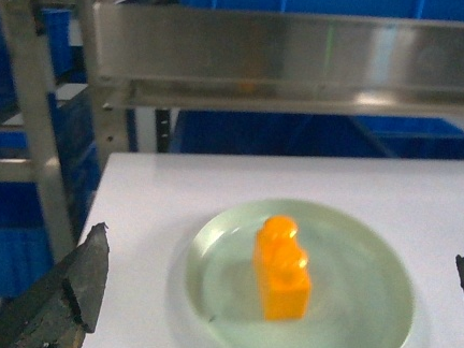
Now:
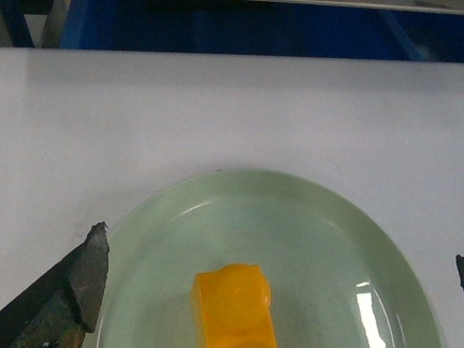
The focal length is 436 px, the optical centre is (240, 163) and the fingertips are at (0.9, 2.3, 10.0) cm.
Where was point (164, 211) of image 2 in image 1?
[237, 219]
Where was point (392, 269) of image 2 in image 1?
[382, 253]
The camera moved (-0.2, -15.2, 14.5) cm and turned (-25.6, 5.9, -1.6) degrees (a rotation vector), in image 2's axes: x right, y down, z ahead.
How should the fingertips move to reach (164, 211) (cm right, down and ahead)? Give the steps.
Same point in image 1: (237, 219)
Lens distortion: small
Without the rotation = (237, 219) rotated by (25.6, -5.9, 1.6) degrees = (191, 18)
Shift in y = 18 - 211 = -193 px
Pixels from centre = 18 - 163 = -145 px
Depth = (focal length * move down - pixels from centre * move ahead) / shift = (436 * (-15.2) - (-145) * 14.5) / (-193) = (-6627.2 - (-2102.5)) / (-193) = -4524.7 / (-193) = 23.4 cm
Right of the camera = (x - centre x) * depth / focal length = (164 - 240) * 23.4 / 436 = -4.1 cm
Down from the camera = (y - centre y) * depth / focal length = (211 - 163) * 23.4 / 436 = 2.6 cm
From the fingertips = (right, down, depth) - fingertips = (-4.1, 2.6, 23.4) - (0.9, 2.3, 10.0) = (-5.0, 0.3, 13.4) cm
Between the fingers? no
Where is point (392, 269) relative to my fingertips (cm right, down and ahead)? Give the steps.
Same point in image 1: (382, 253)
Lens distortion: small
Without the rotation = (382, 253) rotated by (25.6, -5.9, 1.6) degrees = (334, 58)
Shift in y = 58 - 269 = -211 px
Pixels from centre = 58 - 163 = -105 px
Depth = (focal length * move down - pixels from centre * move ahead) / shift = (436 * (-15.2) - (-105) * 14.5) / (-211) = (-6627.2 - (-1522.5)) / (-211) = -5104.7 / (-211) = 24.2 cm
Right of the camera = (x - centre x) * depth / focal length = (392 - 240) * 24.2 / 436 = 8.4 cm
Down from the camera = (y - centre y) * depth / focal length = (269 - 163) * 24.2 / 436 = 5.9 cm
From the fingertips = (right, down, depth) - fingertips = (8.4, 5.9, 24.2) - (0.9, 2.3, 10.0) = (7.5, 3.6, 14.2) cm
Between the fingers? no
